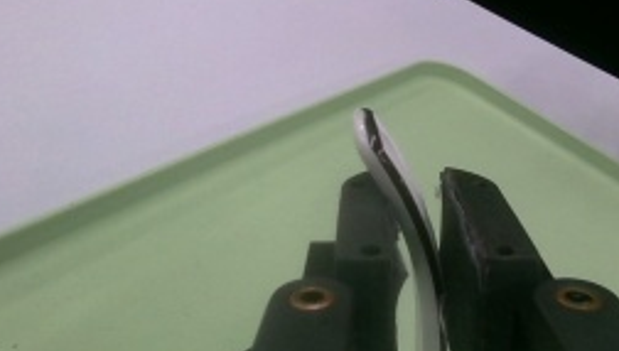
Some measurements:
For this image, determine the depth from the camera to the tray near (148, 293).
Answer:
Its depth is about 18.9 cm.
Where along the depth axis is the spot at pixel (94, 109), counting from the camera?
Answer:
Close to 26.3 cm.
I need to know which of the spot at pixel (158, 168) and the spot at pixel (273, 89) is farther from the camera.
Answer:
the spot at pixel (273, 89)
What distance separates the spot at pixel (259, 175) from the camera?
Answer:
It's roughly 25.0 cm from the lens.
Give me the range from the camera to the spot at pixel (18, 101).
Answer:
I'd estimate 25.3 cm.
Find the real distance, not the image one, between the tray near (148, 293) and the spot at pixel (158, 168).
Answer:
Around 5.6 cm.
